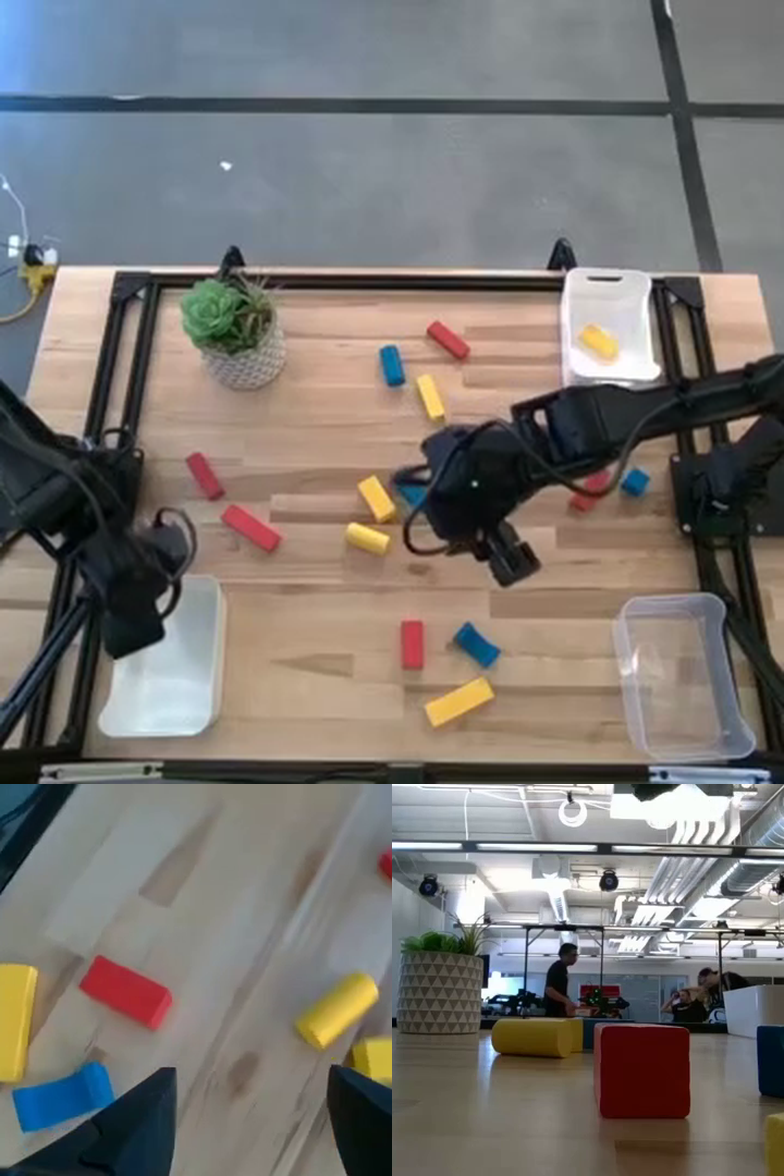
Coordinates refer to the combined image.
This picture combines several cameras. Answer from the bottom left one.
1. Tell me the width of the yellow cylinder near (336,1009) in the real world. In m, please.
0.030m
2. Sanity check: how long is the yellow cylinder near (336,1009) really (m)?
0.070m
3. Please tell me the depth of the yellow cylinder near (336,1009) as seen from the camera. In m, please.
0.303m
